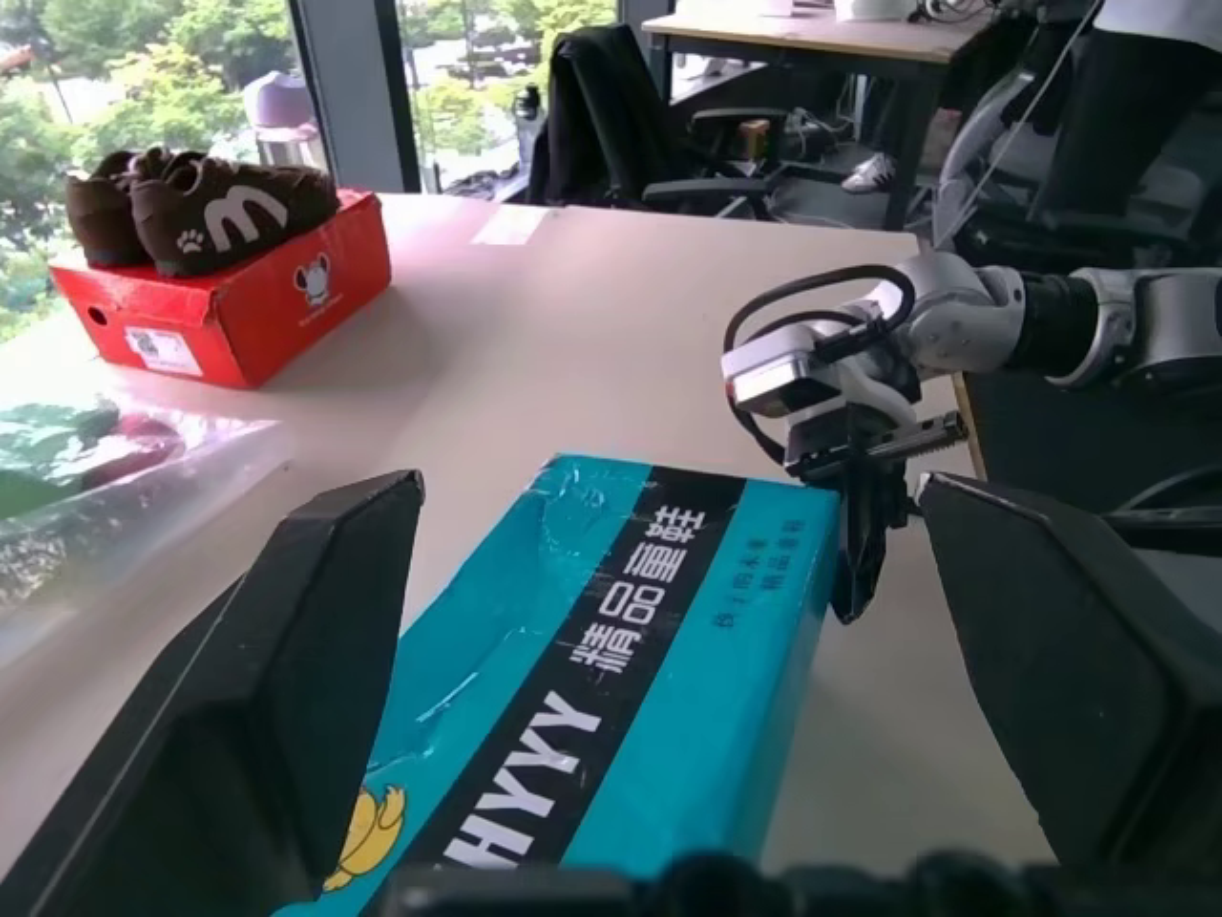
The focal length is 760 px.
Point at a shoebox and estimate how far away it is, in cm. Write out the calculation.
Pixel: (231, 325)
Edge pixels: (92, 337), (388, 268)
Apparent span = √((388 − 92)² + (337 − 268)²) = 304 px
Physical span ≈ 21.0 cm
Distance from the camera = focal length × physical span ÷ apparent span = 760 × 21.0 ÷ 304 = 52.5 cm
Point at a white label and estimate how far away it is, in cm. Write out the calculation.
Pixel: (163, 352)
Edge pixels: (128, 345), (192, 356)
Apparent span = √((192 − 128)² + (356 − 345)²) = 65 px
Physical span ≈ 4.4 cm
Distance from the camera = focal length × physical span ÷ apparent span = 760 × 4.4 ÷ 65 = 51.4 cm
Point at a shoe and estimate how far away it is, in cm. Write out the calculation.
Pixel: (210, 214)
Edge pixels: (142, 240), (312, 168)
Apparent span = √((312 − 142)² + (240 − 168)²) = 185 px
Physical span ≈ 12.4 cm
Distance from the camera = focal length × physical span ÷ apparent span = 760 × 12.4 ÷ 185 = 50.9 cm
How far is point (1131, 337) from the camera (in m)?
0.387
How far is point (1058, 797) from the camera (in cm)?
7.3
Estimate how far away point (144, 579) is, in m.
0.370
